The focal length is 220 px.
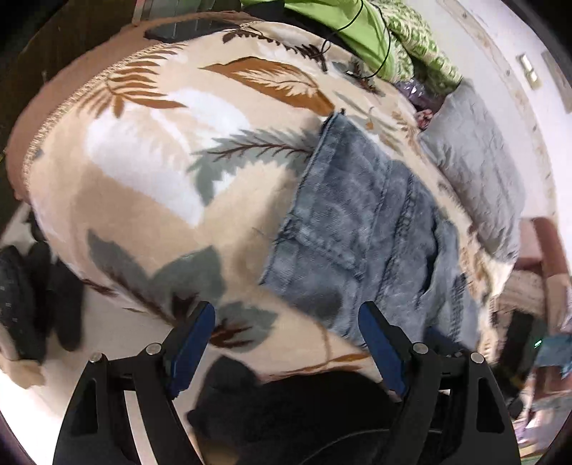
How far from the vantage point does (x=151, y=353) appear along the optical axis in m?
0.070

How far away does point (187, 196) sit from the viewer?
0.428 feet

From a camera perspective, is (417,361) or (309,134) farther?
(309,134)

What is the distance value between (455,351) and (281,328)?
0.198 m

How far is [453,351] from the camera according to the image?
16.7 cm

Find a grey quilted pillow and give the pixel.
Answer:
(479,167)

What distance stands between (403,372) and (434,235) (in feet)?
0.625

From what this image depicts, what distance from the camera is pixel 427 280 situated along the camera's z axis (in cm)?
18.5

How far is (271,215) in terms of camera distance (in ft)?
0.514

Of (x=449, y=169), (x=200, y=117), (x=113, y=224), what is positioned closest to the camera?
(x=113, y=224)

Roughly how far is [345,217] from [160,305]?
5.68 inches

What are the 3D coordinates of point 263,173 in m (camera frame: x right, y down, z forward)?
(-0.017, -0.055, 0.160)

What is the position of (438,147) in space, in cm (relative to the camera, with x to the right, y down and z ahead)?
(42.2, -27.0, 45.1)

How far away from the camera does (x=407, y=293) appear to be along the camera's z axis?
17.0cm

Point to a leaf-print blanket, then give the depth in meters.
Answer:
(151, 154), 0.121 meters

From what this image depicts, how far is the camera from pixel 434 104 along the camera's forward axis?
0.518 meters

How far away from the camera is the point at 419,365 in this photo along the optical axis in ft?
0.205

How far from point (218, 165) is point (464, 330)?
0.451 metres

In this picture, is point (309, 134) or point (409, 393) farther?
point (309, 134)
